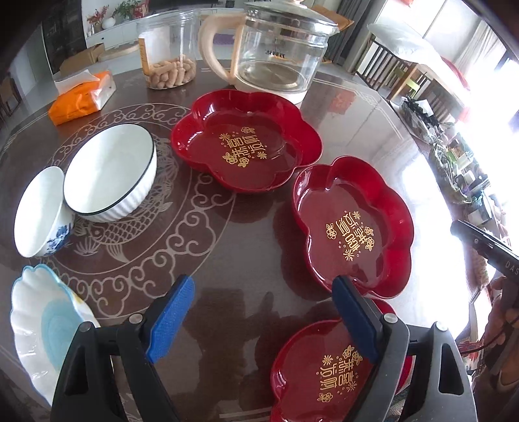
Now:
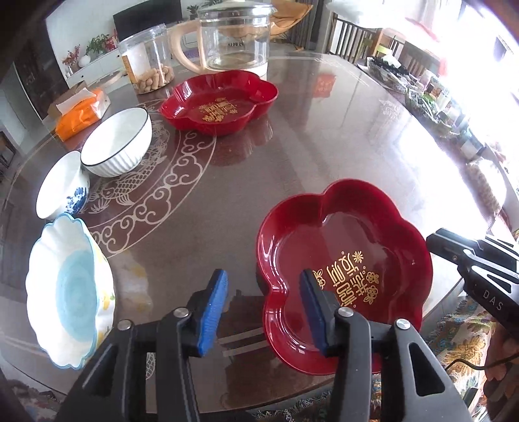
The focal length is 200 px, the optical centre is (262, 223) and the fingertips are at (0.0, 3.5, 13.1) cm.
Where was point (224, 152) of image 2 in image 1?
[244, 219]
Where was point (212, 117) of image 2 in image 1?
[234, 158]
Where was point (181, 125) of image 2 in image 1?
[195, 166]
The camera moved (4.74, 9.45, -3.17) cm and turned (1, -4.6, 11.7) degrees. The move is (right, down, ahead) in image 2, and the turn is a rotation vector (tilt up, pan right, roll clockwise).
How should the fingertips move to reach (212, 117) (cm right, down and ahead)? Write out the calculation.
Same point in image 1: (234, 158)
Lens distortion: too large to triangulate
Depth by eye ≈ 27.1 cm
Right of the camera ≈ -7.8 cm
Down from the camera ≈ -16.3 cm
From the fingertips = (right, down, depth) - fingertips = (-7.8, -16.3, 27.1) - (0.0, 3.5, 13.1) = (-7.8, -19.8, 14.0) cm
If I closed now, would that point be between the fingertips? no
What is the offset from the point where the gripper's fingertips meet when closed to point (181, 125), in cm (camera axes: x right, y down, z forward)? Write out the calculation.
Same point in image 1: (195, 166)
Lens distortion: too large to triangulate
Depth by eye ≈ 24.2 cm
Right of the camera ≈ -11.4 cm
Down from the camera ≈ -13.8 cm
From the fingertips = (right, down, depth) - fingertips = (-11.4, -13.8, 24.2) - (0.0, 3.5, 13.1) = (-11.4, -17.3, 11.1) cm
If I closed now, would that point be between the fingertips? no
